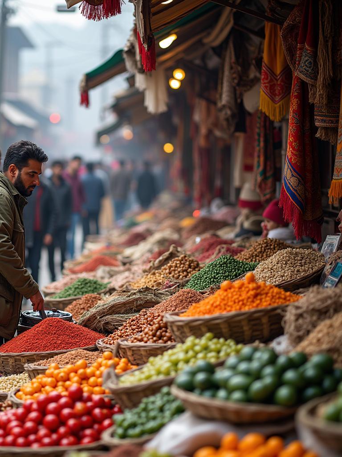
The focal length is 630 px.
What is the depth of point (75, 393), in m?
3.266
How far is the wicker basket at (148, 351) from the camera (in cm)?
373.2
